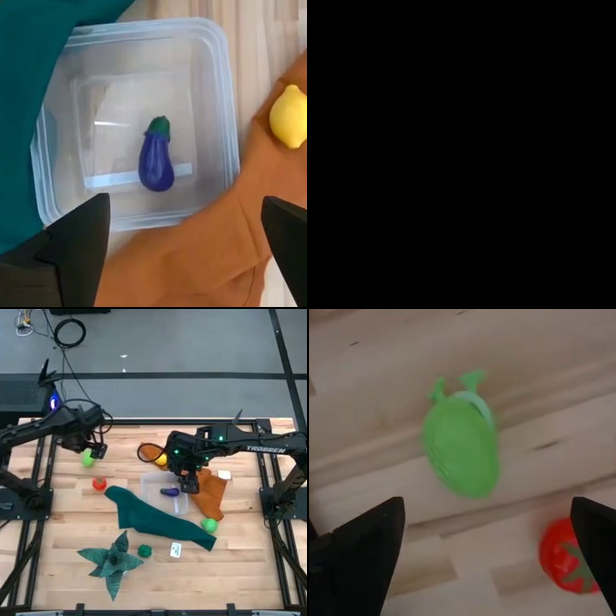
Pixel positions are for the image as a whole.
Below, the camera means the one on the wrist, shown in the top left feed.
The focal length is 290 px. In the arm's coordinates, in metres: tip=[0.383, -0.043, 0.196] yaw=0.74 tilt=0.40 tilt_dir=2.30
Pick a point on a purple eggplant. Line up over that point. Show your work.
Purple eggplant: at (157, 161)
Where the gripper would land: (167, 186)
Error right in the picture: about -0.009 m
Error up in the picture: about 0.024 m
Picture right, in the arm's axes = (cos(yaw), sin(yaw)) = (cos(0.74), sin(0.74)) = (0.738, 0.674)
Picture up, in the arm's axes = (-sin(yaw), cos(yaw)) = (-0.674, 0.738)
Move = error right * picture right + error up * picture up = -0.009 * (0.738, 0.674) + 0.024 * (-0.674, 0.738) = (-0.023, 0.012) m
Target = tip + move = (0.383, -0.043) + (-0.023, 0.012) = (0.360, -0.031) m
Length of the move = sqrt((-0.023)^2 + 0.012^2) = 0.026 m
Lined up already (within 0.02 m)? 0.026 >= 0.02, so no
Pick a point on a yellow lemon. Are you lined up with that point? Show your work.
Yellow lemon: at (293, 117)
Where the gripper would land: (167, 186)
Error right in the picture: about 0.122 m
Error up in the picture: about 0.066 m
Picture right, in the arm's axes = (cos(yaw), sin(yaw)) = (cos(0.74), sin(0.74)) = (0.738, 0.674)
Picture up, in the arm's axes = (-sin(yaw), cos(yaw)) = (-0.674, 0.738)
Move = error right * picture right + error up * picture up = 0.122 * (0.738, 0.674) + 0.066 * (-0.674, 0.738) = (0.046, 0.131) m
Target = tip + move = (0.383, -0.043) + (0.046, 0.131) = (0.429, 0.088) m
Length of the move = sqrt(0.046^2 + 0.131^2) = 0.139 m
Lined up (within 0.02 m)? 0.139 >= 0.02, so no
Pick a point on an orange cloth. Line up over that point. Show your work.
Orange cloth: at (230, 244)
Where the gripper would land: (167, 186)
Error right in the picture: about 0.053 m
Error up in the picture: about -0.049 m
Picture right, in the arm's axes = (cos(yaw), sin(yaw)) = (cos(0.74), sin(0.74)) = (0.738, 0.674)
Picture up, in the arm's axes = (-sin(yaw), cos(yaw)) = (-0.674, 0.738)
Move = error right * picture right + error up * picture up = 0.053 * (0.738, 0.674) + (-0.049) * (-0.674, 0.738) = (0.072, 0.000) m
Target = tip + move = (0.383, -0.043) + (0.072, 0.000) = (0.455, -0.043) m
Length of the move = sqrt(0.072^2 + 0.000^2) = 0.072 m
Lined up already (within 0.02 m)? 0.072 >= 0.02, so no
